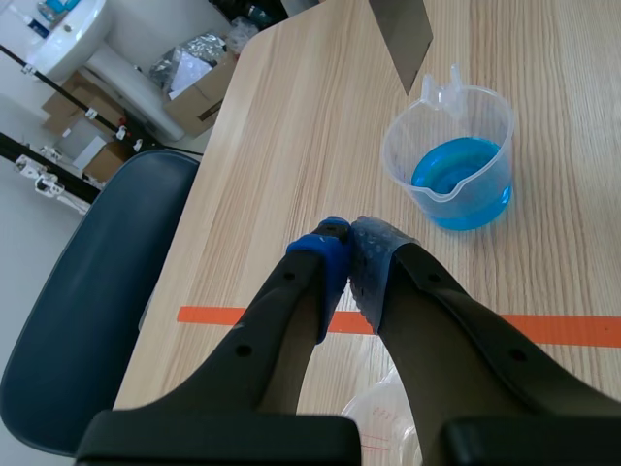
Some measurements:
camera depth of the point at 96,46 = 1854 millimetres
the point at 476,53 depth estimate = 408 millimetres
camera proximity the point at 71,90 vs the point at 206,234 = the point at 206,234
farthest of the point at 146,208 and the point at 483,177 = the point at 146,208
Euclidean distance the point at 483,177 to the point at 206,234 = 366 millimetres
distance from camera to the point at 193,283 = 476 millimetres
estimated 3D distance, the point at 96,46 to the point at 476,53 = 2049 millimetres
